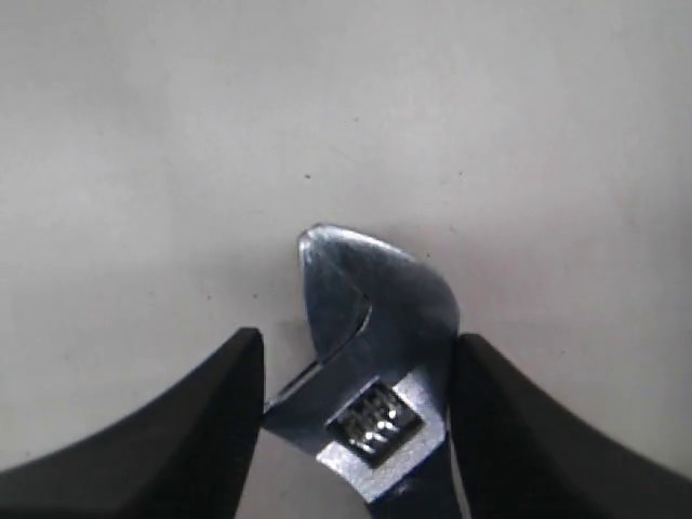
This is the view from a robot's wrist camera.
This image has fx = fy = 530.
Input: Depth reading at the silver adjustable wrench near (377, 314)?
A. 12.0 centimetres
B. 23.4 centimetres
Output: A
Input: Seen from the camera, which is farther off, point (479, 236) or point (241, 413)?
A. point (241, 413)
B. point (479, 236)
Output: B
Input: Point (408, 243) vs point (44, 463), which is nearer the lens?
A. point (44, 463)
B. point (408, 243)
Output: A
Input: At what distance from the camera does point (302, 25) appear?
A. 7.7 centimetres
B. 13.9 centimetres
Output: B
